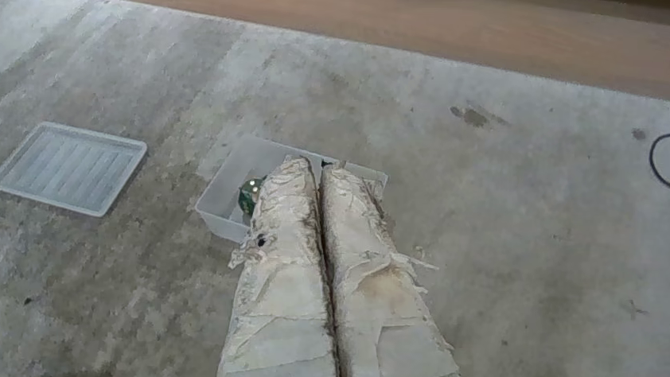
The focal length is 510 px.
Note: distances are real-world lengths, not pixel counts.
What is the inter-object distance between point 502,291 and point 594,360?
0.145m

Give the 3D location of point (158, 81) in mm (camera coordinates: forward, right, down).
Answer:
(1102, -393, -237)

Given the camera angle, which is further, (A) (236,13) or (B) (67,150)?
(A) (236,13)

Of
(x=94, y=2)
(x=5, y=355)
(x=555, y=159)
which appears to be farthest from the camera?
(x=94, y=2)

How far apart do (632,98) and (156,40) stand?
3.323ft

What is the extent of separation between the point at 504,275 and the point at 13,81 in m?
1.118

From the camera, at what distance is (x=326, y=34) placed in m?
1.191

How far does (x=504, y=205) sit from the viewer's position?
0.886 meters

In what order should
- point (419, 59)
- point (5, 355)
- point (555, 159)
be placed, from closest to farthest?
1. point (5, 355)
2. point (555, 159)
3. point (419, 59)

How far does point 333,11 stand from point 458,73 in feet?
1.168

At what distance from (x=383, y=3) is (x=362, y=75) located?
26.8 centimetres

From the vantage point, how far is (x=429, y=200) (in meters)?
0.894

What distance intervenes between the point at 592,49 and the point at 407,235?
0.619 meters

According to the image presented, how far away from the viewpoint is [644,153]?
0.956 m

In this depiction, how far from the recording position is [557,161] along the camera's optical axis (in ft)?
3.097

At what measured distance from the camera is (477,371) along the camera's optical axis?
2.349 ft

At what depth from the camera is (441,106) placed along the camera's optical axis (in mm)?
1033

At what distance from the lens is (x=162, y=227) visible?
0.860 m

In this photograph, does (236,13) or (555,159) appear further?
(236,13)

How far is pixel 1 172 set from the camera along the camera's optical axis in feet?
3.072

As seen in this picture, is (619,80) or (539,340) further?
(619,80)

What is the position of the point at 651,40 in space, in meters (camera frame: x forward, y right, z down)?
(1.143, 0.642, -0.303)

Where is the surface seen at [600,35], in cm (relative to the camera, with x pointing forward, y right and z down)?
(116.2, 55.3, -32.2)
